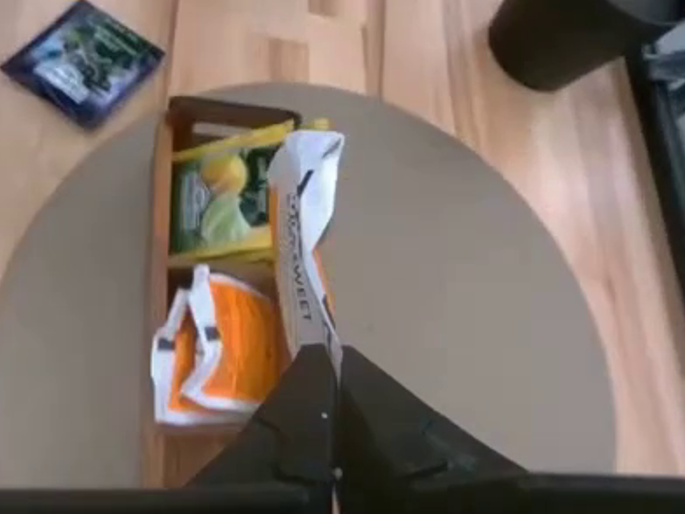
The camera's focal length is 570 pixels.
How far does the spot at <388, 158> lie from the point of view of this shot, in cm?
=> 39.5 cm
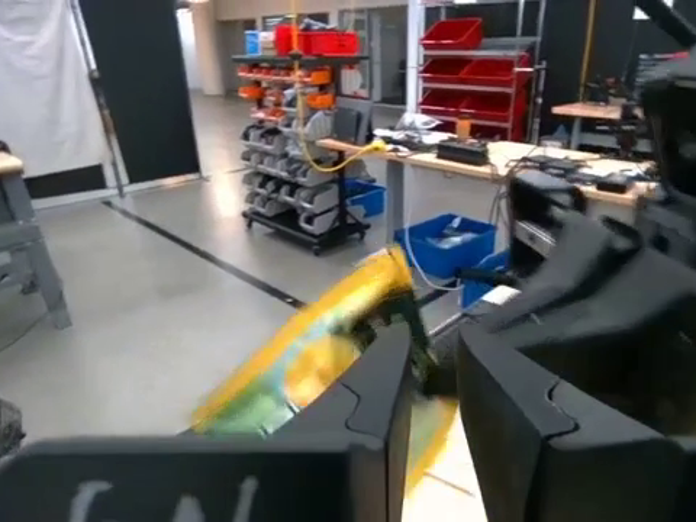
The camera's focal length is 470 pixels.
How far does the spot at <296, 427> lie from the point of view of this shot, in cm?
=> 6.3 cm
